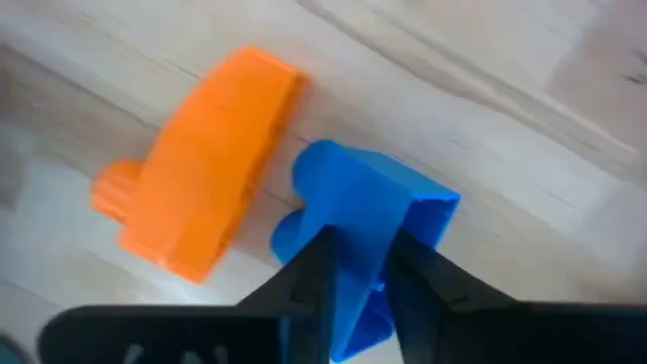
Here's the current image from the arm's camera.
[INFO] range to the blue block near (x=376, y=206): 9.5 cm
[INFO] distance camera to the orange block near (x=202, y=173): 11.5 cm
[INFO] closer one (the surface at (x=443, y=342), the surface at (x=619, y=54)): The surface at (x=443, y=342)
[INFO] lens-to-surface at (x=608, y=252) distance: 15.0 cm
[INFO] the surface at (x=81, y=243) or the surface at (x=326, y=97) nearer camera: The surface at (x=326, y=97)
[INFO] the surface at (x=569, y=143) depth (from camera): 13.8 cm
[INFO] straight-line distance the blue block near (x=376, y=206) to the orange block near (x=202, y=173): 6.3 cm
